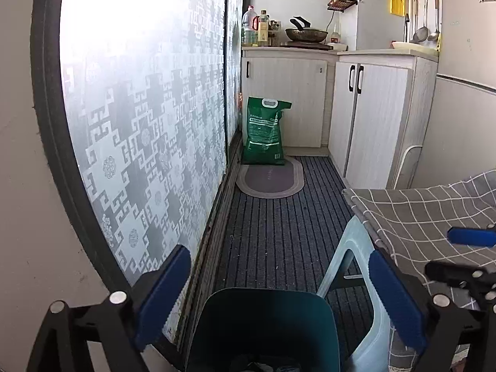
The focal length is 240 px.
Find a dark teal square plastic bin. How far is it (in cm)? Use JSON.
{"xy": [294, 325], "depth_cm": 43.2}
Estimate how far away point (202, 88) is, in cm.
65.3
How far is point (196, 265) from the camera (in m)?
0.613
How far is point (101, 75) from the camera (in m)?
0.206
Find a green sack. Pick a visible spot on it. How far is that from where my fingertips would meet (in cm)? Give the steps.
Where the fingertips would meet: pixel (277, 245), depth ≈ 13.1 cm
Green sack: pixel (263, 145), depth ≈ 144.7 cm
Forward = object depth − fingertip depth = 144.7 − 13.1 = 131.6 cm
Right of the fingertips ≈ -8.5 cm
Down from the fingertips ≈ -26.2 cm
Distance = √(forward² + right² + down²) = √(131.6² + (-8.5)² + (-26.2)²) = 134.5 cm
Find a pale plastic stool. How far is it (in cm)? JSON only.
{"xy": [365, 369], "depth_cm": 25.7}
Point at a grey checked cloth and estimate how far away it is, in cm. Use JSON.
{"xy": [407, 223], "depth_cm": 31.2}
